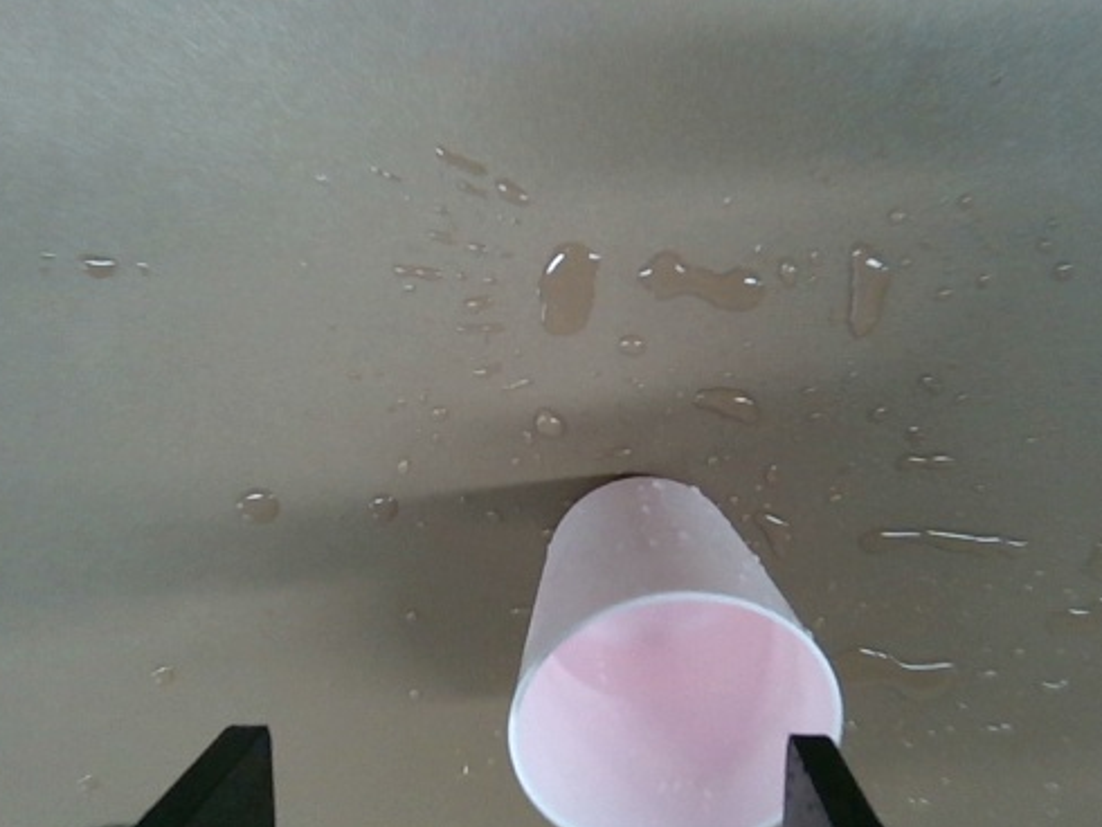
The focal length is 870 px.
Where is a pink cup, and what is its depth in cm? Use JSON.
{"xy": [680, 747], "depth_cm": 24.0}
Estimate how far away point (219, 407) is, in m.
0.252
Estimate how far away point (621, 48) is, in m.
0.218
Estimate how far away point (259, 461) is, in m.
0.260
